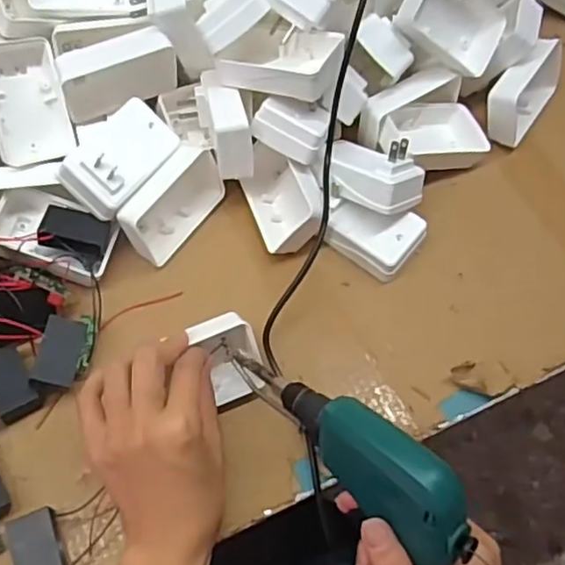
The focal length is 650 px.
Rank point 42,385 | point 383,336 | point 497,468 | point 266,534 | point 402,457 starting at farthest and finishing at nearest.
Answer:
point 497,468 → point 266,534 → point 383,336 → point 42,385 → point 402,457

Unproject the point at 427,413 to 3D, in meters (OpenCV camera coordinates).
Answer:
(0.102, 0.093, 0.472)

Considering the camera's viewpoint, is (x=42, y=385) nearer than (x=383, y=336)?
Yes

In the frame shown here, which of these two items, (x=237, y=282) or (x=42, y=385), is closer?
(x=42, y=385)

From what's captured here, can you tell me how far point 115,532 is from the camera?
42.4 cm

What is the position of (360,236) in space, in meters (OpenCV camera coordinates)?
(0.059, -0.036, 0.508)

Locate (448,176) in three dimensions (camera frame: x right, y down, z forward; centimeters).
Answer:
(14.0, -9.0, 56.2)

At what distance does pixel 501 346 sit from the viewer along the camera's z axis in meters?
0.500

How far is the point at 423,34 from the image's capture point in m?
0.521

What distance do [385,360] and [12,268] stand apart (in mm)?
281

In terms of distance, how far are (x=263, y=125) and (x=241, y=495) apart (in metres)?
0.266

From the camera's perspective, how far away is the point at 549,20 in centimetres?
66.8

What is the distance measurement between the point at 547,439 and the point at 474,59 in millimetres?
869

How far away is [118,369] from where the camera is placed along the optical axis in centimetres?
38.5

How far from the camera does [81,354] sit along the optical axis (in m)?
0.463

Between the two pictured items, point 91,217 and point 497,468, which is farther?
point 497,468

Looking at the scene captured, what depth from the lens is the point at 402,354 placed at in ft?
1.620

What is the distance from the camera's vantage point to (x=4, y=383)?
45.1 cm

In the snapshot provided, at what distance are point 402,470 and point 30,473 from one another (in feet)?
0.842

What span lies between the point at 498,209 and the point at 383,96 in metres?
0.135

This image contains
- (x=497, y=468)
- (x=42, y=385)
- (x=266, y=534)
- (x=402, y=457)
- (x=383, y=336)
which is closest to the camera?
(x=402, y=457)

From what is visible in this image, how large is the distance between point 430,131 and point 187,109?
8.34 inches

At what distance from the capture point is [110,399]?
38.6 cm
